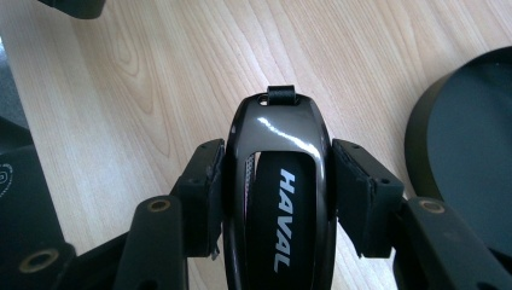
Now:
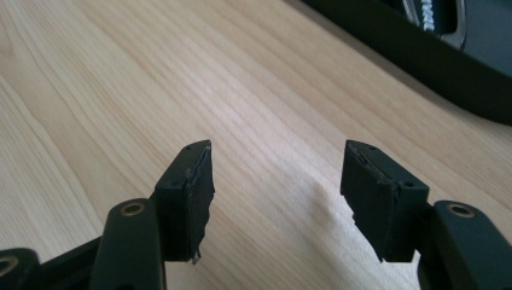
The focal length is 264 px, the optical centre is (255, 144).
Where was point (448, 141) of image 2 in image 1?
out of view
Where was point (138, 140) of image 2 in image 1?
out of view
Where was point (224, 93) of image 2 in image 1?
out of view
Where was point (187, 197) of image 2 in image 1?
on the gripper
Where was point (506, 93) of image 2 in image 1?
out of view
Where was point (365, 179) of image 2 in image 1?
on the gripper
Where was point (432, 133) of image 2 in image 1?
out of view
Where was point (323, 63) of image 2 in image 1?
out of view
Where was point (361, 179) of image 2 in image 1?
on the gripper
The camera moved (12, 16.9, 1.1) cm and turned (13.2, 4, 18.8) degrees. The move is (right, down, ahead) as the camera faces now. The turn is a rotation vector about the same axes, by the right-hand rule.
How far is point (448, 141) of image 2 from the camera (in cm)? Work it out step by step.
Same point in image 1: out of view, so can't triangulate
Estimated depth ≈ 13.9 cm
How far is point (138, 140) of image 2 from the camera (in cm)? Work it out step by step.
Same point in image 1: out of view, so can't triangulate
Estimated depth ≈ 14.7 cm
